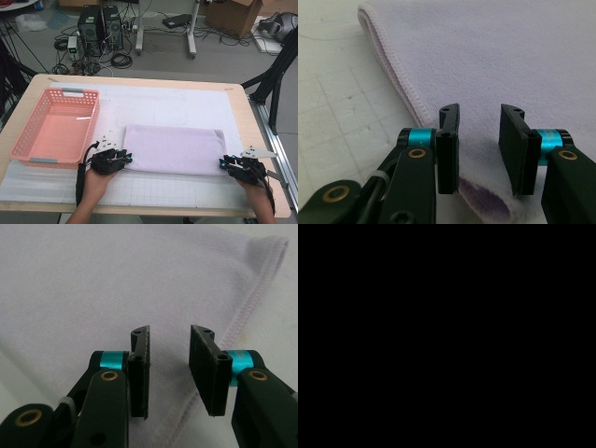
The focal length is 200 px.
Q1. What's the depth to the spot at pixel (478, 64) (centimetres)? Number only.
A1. 17.2

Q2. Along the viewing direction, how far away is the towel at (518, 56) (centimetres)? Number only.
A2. 19.0

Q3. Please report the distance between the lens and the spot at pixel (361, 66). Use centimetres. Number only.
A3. 14.6

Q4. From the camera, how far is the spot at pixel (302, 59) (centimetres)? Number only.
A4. 14.1

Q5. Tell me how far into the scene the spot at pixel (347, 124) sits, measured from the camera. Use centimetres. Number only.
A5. 11.8

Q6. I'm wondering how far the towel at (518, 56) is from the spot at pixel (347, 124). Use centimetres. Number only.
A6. 15.6

